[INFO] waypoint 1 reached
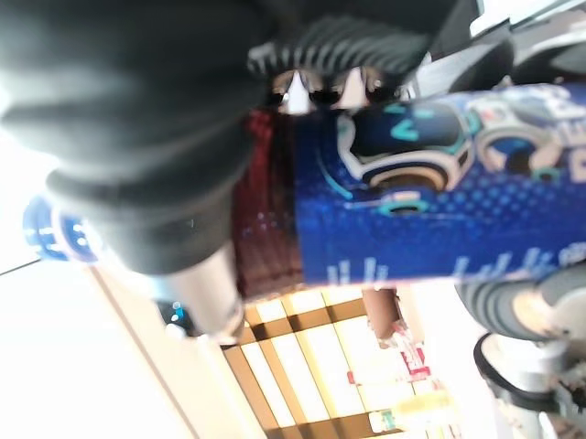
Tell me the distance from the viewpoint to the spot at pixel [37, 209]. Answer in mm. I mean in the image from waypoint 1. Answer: 91 millimetres
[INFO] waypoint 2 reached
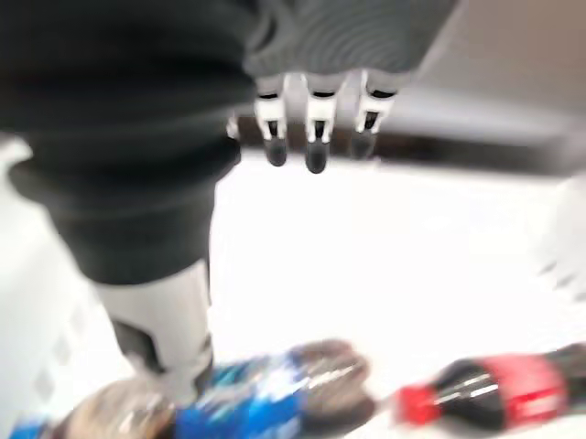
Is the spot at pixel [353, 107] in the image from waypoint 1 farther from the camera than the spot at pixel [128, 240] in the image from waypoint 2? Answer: Yes
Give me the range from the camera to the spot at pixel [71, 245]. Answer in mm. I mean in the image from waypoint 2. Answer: 61 millimetres
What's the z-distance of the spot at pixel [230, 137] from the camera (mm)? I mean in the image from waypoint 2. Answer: 63 millimetres
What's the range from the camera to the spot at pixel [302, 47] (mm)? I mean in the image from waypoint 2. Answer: 65 millimetres
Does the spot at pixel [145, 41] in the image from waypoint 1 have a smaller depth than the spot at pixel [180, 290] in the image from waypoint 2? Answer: Yes
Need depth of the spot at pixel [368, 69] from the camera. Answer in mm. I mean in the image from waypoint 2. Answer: 77 millimetres
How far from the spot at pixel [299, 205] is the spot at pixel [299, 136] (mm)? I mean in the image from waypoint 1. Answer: 19 millimetres
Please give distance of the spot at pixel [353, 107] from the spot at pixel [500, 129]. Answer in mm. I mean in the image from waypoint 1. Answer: 37 millimetres
